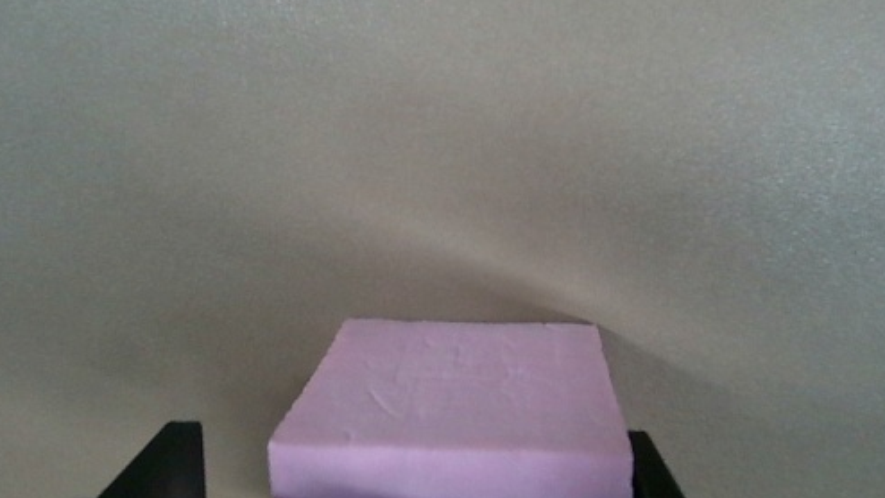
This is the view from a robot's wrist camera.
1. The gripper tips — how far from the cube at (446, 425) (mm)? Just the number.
46
